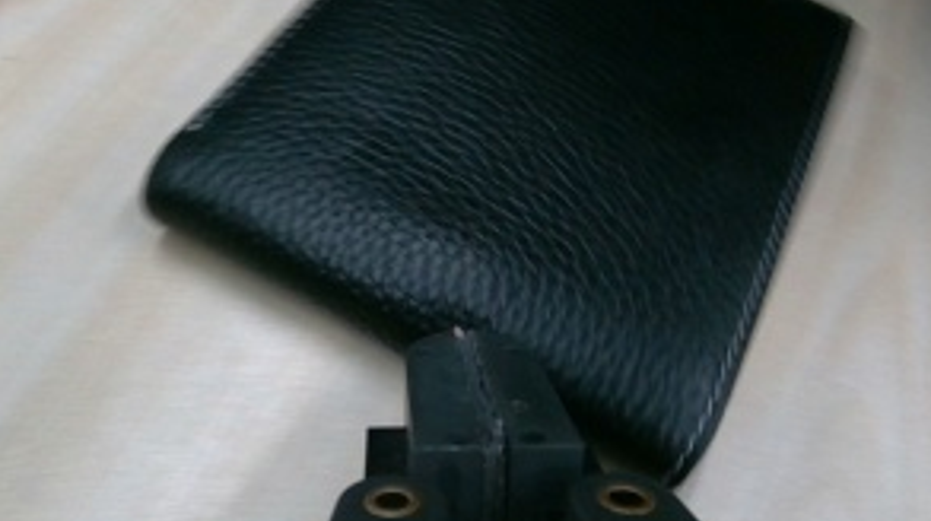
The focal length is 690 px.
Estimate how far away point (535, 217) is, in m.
0.120
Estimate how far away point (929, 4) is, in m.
0.167
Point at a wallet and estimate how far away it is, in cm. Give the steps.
Position in the image: (497, 157)
Edges: (298, 16), (774, 259)
Size in pixels = √((774 - 298)² + (259 - 16)²) = 534 px
Physical size ≈ 10.0 cm
Distance = focal length × physical size / size in pixels = 690 × 10.0 / 534 = 12.9 cm
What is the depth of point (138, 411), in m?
0.113
